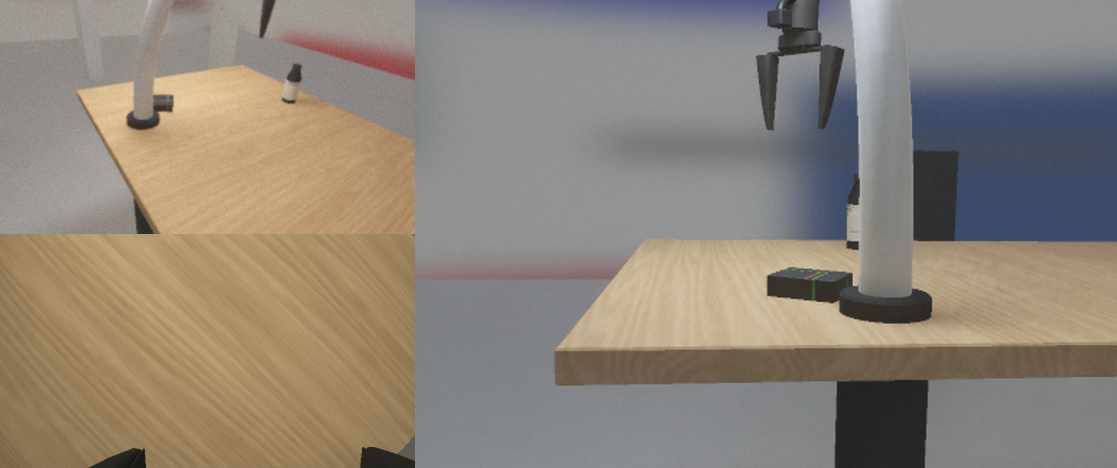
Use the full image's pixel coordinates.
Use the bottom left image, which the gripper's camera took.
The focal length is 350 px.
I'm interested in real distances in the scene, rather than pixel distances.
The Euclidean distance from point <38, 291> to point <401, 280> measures 0.404 metres.
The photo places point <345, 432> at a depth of 0.349 metres.
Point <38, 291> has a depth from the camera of 0.366 metres.
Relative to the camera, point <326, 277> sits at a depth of 0.343 metres.
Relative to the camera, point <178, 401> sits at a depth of 0.360 metres.
